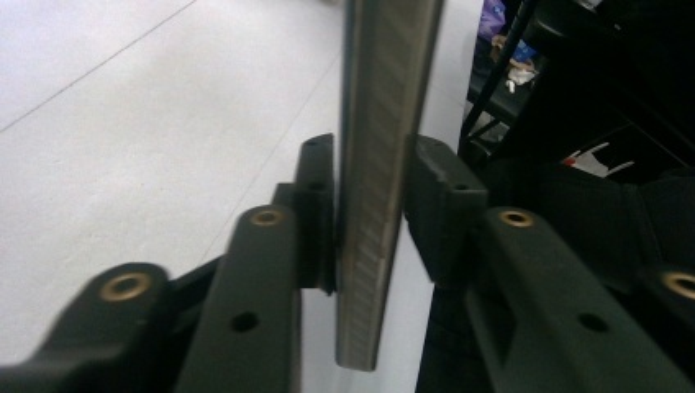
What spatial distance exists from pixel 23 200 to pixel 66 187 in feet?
0.044

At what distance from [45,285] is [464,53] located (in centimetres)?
35.0

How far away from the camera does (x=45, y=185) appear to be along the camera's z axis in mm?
137

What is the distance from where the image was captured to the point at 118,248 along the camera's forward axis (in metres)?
0.137

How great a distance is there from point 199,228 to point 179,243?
0.010m

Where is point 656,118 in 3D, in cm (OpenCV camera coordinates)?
(25.8, -6.4, 29.2)

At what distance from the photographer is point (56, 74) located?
0.530 feet

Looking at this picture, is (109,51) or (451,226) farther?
(109,51)

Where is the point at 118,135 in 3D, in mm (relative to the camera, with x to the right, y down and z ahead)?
(-103, -28, 160)

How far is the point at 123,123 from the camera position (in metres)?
0.164

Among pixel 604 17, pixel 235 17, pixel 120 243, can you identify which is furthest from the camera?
pixel 604 17

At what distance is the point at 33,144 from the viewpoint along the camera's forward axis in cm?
14.3

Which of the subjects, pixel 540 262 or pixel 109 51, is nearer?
pixel 540 262

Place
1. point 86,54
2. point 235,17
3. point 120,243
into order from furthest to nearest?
point 235,17 → point 86,54 → point 120,243

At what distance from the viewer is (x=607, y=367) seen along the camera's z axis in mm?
45

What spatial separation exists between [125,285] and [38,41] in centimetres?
17.5

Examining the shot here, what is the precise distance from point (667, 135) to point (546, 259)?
0.337 m

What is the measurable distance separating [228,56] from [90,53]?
0.224ft

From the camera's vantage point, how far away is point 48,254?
0.127 metres

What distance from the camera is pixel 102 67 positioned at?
0.568 ft

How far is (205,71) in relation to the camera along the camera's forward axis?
0.198 meters

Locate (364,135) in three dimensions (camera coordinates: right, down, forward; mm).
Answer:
(4, -11, 66)

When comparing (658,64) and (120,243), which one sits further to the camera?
(658,64)
